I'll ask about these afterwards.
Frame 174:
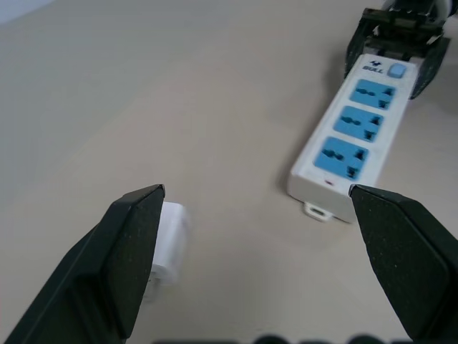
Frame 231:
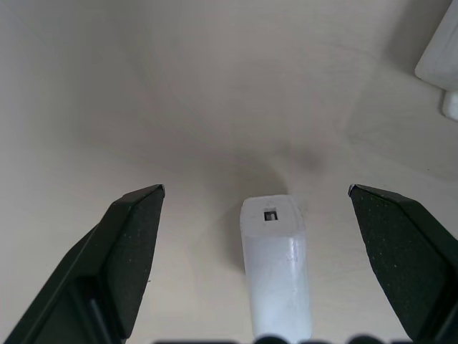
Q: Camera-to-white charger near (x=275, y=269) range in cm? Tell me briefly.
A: It's roughly 10.3 cm from the lens.
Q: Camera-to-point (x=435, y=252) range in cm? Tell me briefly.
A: Estimated at 6.2 cm.
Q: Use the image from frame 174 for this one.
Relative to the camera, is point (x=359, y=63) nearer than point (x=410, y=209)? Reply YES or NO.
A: NO
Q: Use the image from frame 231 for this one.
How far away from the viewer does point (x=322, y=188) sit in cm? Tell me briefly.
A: 12.2 cm.
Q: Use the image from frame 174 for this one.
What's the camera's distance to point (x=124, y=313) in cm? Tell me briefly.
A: It's 6.7 cm away.
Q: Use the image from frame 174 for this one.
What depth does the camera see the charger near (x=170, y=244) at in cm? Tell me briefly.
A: 18.8 cm, roughly.
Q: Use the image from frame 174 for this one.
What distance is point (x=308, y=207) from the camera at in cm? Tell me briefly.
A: Roughly 21.8 cm from the viewpoint.
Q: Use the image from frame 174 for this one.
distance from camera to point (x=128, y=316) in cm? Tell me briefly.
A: Point (x=128, y=316) sits about 6.9 cm away.
